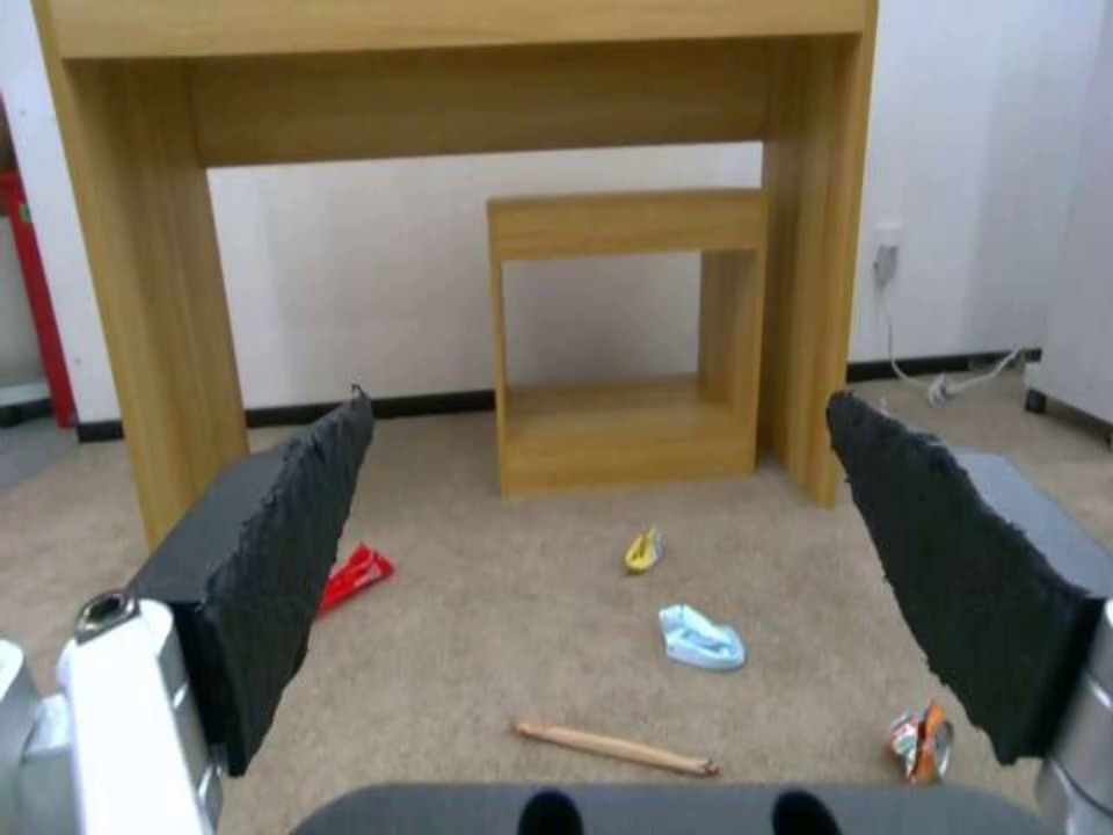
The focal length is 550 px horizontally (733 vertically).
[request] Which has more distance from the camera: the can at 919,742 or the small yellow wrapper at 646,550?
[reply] the small yellow wrapper
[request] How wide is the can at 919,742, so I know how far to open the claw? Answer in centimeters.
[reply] 7.5 cm
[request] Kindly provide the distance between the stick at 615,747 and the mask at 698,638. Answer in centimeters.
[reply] 18.9 cm
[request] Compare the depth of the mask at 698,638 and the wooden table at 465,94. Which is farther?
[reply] the wooden table
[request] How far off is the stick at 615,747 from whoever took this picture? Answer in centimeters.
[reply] 68.0 cm
